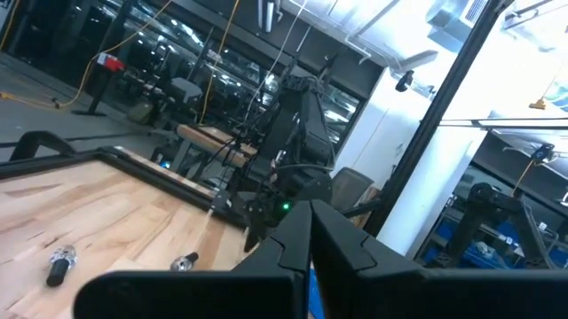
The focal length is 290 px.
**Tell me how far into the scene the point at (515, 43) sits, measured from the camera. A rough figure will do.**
The depth is 309 cm.

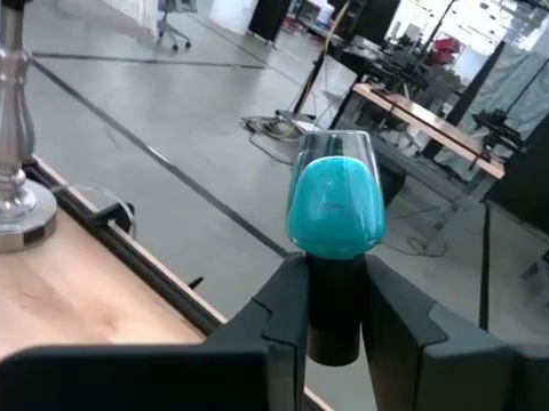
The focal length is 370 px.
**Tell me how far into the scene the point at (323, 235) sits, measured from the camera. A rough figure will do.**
The depth is 9 cm.

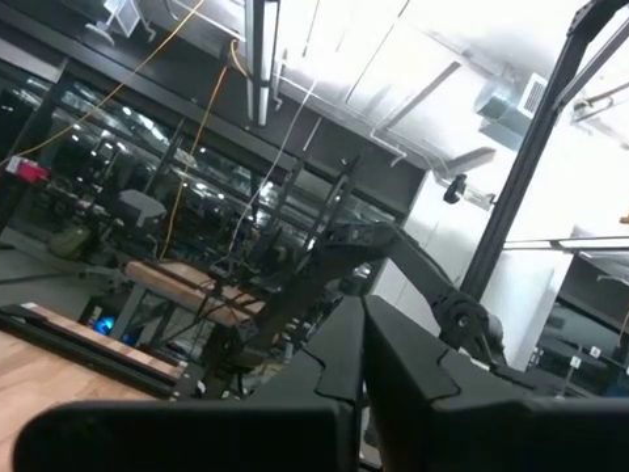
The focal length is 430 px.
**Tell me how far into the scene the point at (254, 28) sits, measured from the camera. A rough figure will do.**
The depth is 266 cm.

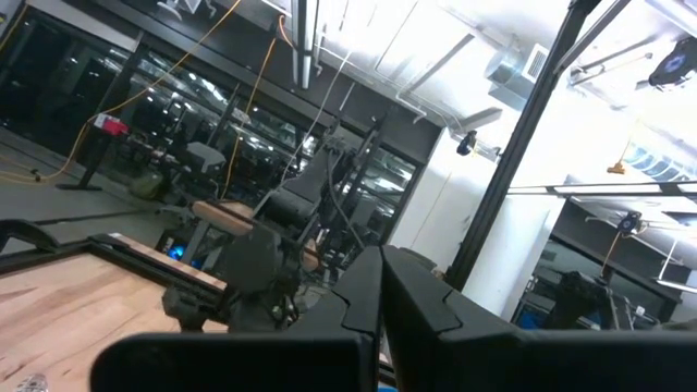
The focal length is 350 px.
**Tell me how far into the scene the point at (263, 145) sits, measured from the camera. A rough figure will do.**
The depth is 476 cm.

